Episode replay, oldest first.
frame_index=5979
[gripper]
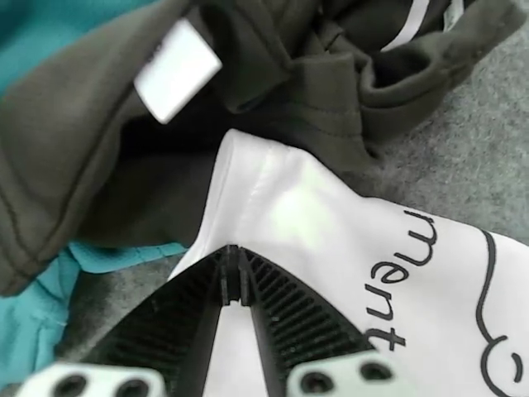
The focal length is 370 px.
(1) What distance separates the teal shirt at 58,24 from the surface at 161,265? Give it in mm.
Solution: 84 mm.
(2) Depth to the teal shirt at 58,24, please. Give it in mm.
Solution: 93 mm.
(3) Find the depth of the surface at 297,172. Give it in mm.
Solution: 123 mm.
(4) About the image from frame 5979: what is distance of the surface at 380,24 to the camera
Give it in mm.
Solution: 115 mm.
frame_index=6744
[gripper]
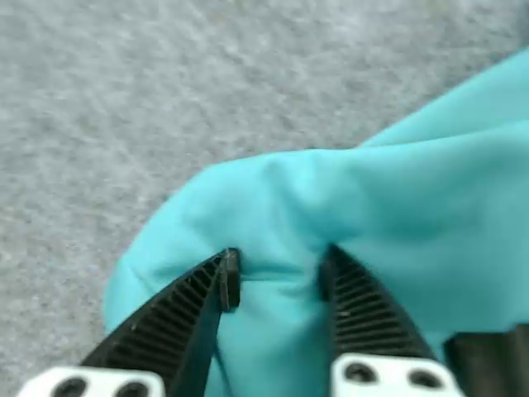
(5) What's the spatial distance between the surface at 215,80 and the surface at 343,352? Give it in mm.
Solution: 79 mm.
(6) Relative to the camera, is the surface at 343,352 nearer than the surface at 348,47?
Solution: Yes.
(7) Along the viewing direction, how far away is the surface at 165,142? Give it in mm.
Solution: 114 mm.
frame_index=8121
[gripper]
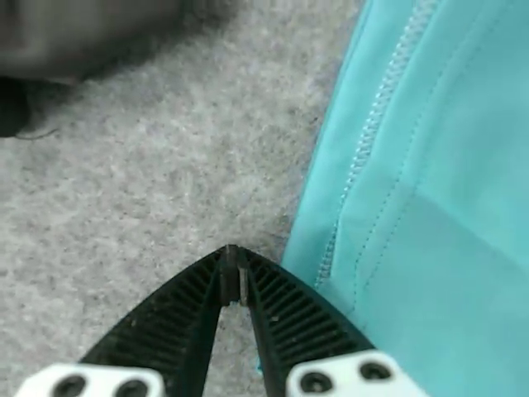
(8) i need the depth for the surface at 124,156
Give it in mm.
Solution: 117 mm.
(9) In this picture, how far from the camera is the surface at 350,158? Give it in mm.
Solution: 114 mm.
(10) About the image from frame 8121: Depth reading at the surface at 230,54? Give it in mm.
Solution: 111 mm.
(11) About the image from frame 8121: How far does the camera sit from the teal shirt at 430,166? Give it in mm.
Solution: 115 mm.
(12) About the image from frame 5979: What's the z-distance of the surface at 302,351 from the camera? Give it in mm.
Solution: 80 mm.
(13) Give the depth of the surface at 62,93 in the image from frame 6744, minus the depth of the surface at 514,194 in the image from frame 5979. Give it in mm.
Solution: -40 mm.
